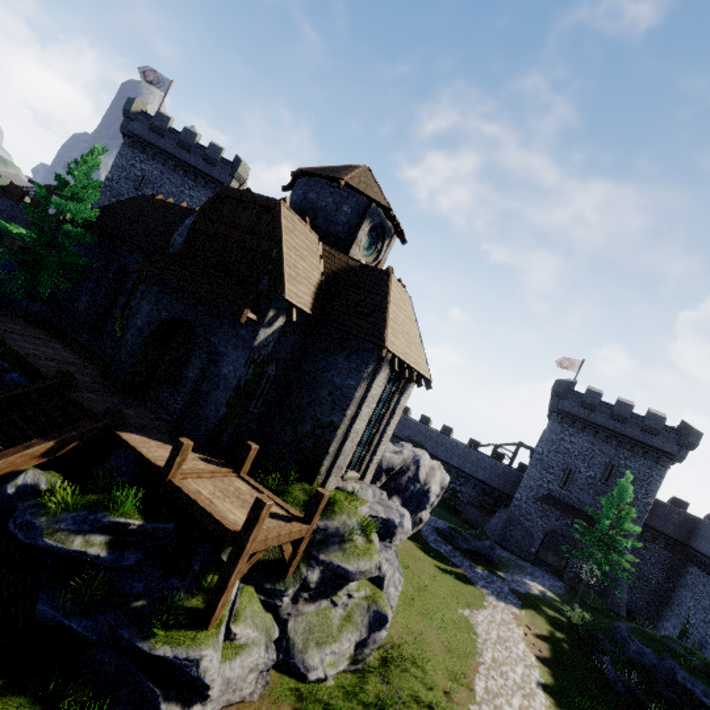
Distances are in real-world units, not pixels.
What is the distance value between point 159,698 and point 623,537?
135ft

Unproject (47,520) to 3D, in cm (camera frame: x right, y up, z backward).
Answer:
(-692, -371, -907)

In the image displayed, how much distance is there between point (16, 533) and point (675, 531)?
4800 centimetres

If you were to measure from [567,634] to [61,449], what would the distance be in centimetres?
2909

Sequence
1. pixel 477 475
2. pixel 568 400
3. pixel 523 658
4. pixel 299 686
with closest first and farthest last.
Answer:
pixel 299 686, pixel 523 658, pixel 568 400, pixel 477 475

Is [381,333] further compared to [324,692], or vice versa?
[381,333]

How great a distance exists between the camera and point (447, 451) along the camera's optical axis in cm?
4819

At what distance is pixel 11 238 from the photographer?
123ft

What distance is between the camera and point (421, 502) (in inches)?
835

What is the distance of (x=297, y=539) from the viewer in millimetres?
12253

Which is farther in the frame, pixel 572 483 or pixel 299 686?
pixel 572 483

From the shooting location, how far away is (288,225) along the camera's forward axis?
15.2 metres

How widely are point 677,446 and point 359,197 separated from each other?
120 ft

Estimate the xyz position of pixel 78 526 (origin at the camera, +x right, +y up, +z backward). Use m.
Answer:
(-6.27, -3.88, -9.16)

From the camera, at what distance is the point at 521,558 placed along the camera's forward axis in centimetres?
3939

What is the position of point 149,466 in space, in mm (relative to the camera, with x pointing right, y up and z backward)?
(-6163, -3313, -12216)

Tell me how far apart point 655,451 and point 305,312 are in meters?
37.6

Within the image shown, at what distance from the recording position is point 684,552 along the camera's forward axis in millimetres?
38234

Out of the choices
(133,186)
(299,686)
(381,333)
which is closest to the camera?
(299,686)

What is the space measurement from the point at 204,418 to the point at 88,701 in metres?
7.67

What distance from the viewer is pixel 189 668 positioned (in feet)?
29.0

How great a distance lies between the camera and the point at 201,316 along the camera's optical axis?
50.1ft
